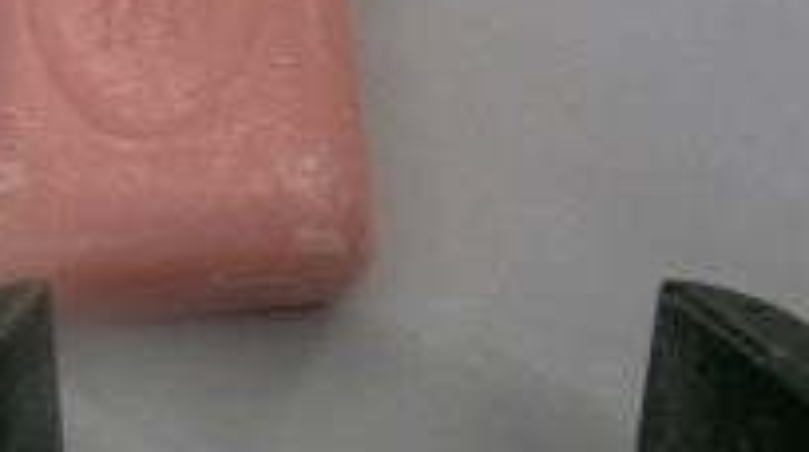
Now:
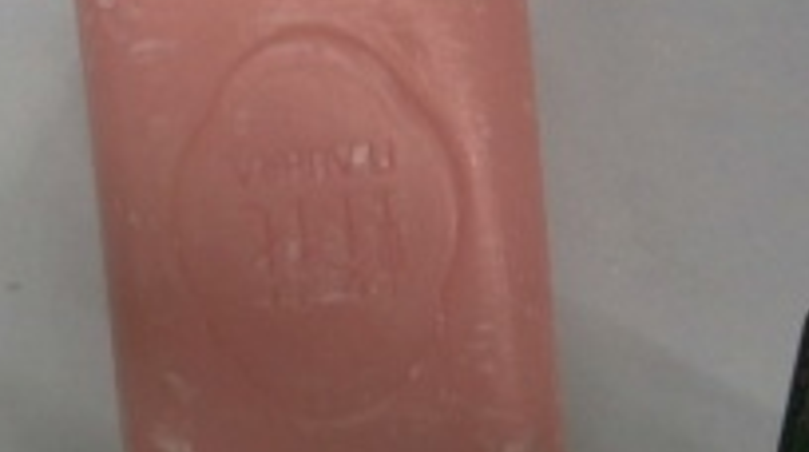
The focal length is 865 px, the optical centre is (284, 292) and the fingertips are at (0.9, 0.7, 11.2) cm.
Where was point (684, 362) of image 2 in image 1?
[508, 199]
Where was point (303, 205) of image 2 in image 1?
out of view
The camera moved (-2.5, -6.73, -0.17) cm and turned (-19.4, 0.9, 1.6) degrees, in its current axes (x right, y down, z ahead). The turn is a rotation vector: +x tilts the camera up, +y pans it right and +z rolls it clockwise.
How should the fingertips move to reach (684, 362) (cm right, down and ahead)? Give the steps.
Same point in image 1: (508, 199)
Lens distortion: small
Without the rotation = (508, 199) rotated by (19.4, -0.9, -1.6) degrees = (508, -127)
Parallax in y = -127 - 362 = -489 px
Pixels from centre = -127 - 292 = -419 px
Depth = (focal length · move down - pixels from centre · move ahead) / parallax = (865 · (-6.73) - (-419) · (-0.17)) / (-489) = (-5821.45 - 71.23) / (-489) = -5892.68 / (-489) = 12.1 cm
Right of the camera = (x - centre x) · depth / focal length = (684 - 284) · 12.1 / 865 = 5.6 cm
Down from the camera = (y - centre y) · depth / focal length = (362 - 292) · 12.1 / 865 = 1.0 cm
From the fingertips = (right, down, depth) - fingertips = (5.6, 1.0, 12.1) - (0.9, 0.7, 11.2) = (4.7, 0.3, 0.9) cm
Between the fingers? maybe
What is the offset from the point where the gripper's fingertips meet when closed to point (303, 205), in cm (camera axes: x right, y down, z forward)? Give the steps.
Same point in image 1: out of view, so can't triangulate
Depth by eye ≈ 9.5 cm
Right of the camera = (x - centre x) · depth / focal length = (303 - 284) · 9.5 / 865 = 0.2 cm
Down from the camera = (y - centre y) · depth / focal length = (205 - 292) · 9.5 / 865 = -1.0 cm
From the fingertips = (right, down, depth) - fingertips = (0.2, -1.0, 9.5) - (0.9, 0.7, 11.2) = (-0.7, -1.7, -1.7) cm
Between the fingers? no
